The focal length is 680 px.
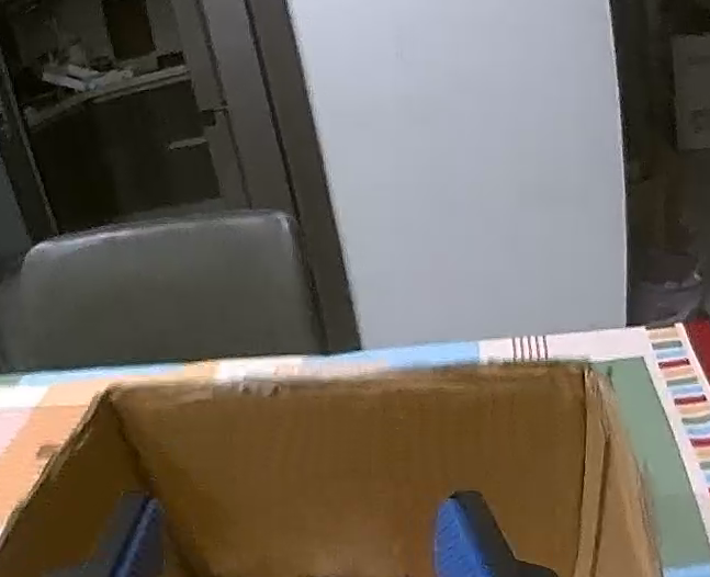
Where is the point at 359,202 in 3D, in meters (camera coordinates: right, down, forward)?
(0.010, -0.175, 1.373)

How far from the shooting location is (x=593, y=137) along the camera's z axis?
1246 millimetres

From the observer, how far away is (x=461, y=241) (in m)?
1.384

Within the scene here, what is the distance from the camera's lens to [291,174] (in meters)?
1.381

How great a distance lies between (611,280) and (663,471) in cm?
104.4

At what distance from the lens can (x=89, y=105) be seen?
3.347 m

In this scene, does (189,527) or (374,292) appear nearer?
(189,527)

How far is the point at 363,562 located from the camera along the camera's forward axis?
1.111 ft

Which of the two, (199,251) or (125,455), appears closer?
(125,455)

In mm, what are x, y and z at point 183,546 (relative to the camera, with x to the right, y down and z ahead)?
(-97, 148, 360)

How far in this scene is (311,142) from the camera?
1326 mm

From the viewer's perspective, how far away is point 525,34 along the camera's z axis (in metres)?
1.173

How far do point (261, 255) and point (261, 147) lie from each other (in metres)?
0.863

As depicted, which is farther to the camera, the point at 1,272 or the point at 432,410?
the point at 1,272

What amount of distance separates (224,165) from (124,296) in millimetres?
999

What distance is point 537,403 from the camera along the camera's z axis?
0.916 feet

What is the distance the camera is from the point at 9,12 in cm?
327.8

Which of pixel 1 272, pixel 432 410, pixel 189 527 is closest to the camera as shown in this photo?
pixel 432 410

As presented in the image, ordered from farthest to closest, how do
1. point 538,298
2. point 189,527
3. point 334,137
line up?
point 538,298, point 334,137, point 189,527

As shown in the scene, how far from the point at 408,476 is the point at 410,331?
119.4 cm

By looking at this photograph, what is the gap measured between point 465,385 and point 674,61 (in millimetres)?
3271

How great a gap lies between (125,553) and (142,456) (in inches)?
9.76

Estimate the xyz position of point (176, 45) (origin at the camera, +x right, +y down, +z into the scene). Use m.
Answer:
(-0.987, -1.385, 3.562)
